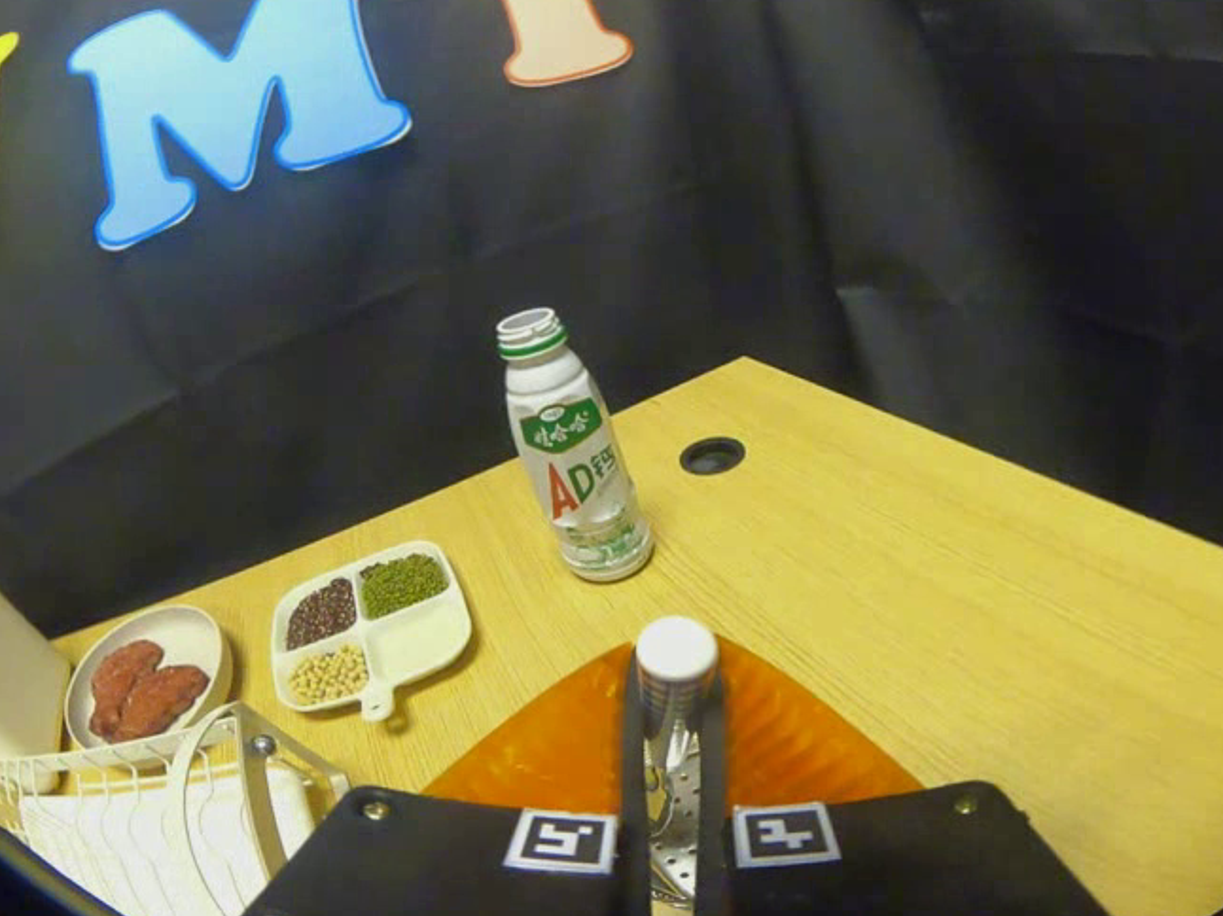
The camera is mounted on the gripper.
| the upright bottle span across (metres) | 0.05 |
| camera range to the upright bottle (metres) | 0.33 |
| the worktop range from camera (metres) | 0.30 |
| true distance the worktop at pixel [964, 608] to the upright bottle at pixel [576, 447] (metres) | 0.24 |
